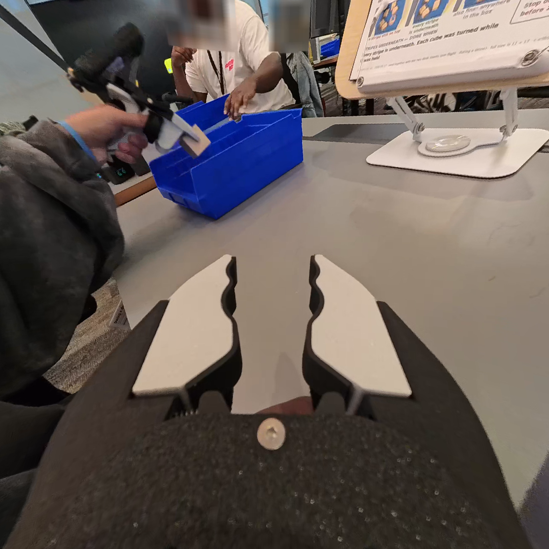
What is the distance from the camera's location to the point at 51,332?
0.323 metres

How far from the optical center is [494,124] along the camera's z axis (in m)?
0.422

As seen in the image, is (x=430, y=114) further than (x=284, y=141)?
Yes

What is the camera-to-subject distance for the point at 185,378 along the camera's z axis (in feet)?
0.209

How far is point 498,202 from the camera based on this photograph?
0.281 m

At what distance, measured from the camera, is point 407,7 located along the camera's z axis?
0.298 meters

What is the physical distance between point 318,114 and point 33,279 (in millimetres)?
1543

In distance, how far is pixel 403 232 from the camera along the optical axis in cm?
28.9

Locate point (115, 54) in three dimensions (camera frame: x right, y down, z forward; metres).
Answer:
(-0.238, -0.330, 0.345)

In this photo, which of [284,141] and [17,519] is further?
[284,141]

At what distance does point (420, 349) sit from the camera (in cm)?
7.3

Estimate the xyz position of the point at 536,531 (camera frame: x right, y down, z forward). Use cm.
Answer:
(13.0, 12.8, 11.5)

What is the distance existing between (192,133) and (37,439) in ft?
1.543

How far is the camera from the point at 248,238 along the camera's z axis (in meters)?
0.374

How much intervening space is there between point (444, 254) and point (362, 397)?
0.252 m

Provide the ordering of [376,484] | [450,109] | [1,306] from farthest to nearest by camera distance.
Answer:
[450,109] > [1,306] > [376,484]

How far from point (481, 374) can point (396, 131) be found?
21.44 inches

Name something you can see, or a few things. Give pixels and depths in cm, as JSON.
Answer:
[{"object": "grey table", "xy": [386, 237], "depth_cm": 29.0}, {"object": "white stand", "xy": [454, 148], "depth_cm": 37.7}]
